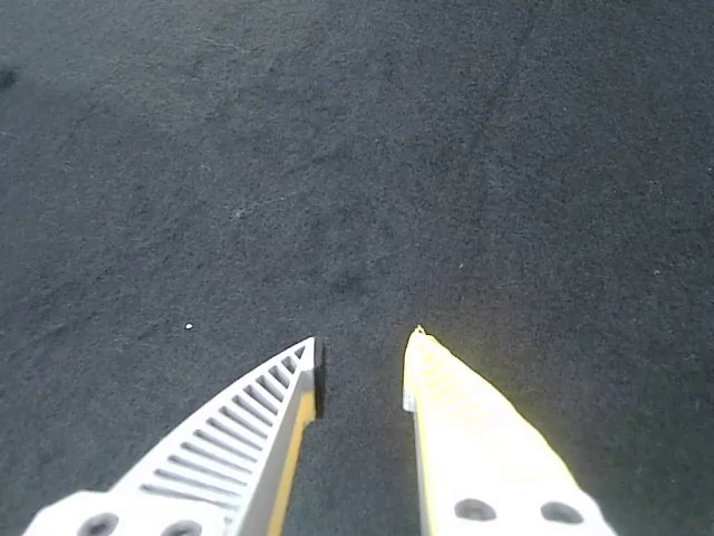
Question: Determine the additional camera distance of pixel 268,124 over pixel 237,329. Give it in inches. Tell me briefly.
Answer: Just about 1.6 in.

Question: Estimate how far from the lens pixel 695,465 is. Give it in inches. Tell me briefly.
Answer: The camera is 6.2 in from pixel 695,465.

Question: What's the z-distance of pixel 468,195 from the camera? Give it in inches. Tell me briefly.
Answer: Depth: 8.1 in.

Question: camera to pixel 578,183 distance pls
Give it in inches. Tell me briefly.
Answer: That's 8.1 in.

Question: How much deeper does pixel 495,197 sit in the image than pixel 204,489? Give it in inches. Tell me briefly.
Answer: About 4.8 in further away.

